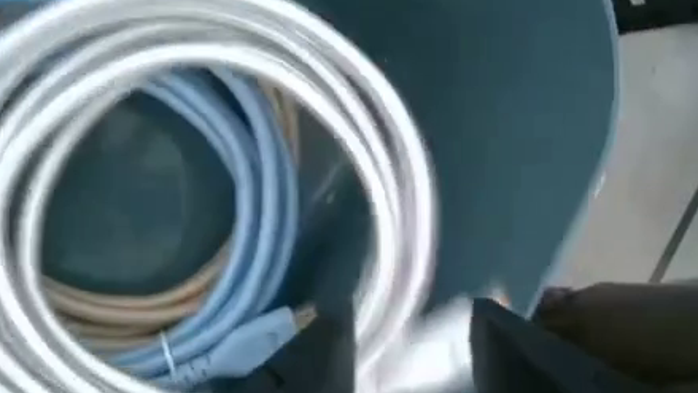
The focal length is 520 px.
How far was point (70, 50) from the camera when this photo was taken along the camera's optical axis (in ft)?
0.50

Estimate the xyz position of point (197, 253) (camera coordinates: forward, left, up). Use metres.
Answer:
(0.220, 0.064, -0.025)

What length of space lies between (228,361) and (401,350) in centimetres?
6.3

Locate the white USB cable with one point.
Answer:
(169, 31)

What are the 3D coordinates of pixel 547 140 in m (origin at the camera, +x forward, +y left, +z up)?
(0.180, -0.070, 0.019)

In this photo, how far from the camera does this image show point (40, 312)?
155 millimetres

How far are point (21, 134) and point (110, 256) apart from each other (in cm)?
7.2

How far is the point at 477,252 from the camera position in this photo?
18.4 centimetres

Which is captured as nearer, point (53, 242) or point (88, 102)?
point (88, 102)

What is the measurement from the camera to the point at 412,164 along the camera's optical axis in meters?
0.17

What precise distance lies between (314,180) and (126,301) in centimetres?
9.5

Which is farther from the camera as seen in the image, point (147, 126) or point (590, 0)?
point (147, 126)

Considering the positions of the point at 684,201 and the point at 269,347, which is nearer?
the point at 269,347

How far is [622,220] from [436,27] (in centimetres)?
174.0

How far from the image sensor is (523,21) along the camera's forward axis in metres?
0.18

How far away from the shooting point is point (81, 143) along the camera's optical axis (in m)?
0.20

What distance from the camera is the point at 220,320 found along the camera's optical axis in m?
0.19

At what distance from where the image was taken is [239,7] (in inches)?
6.19
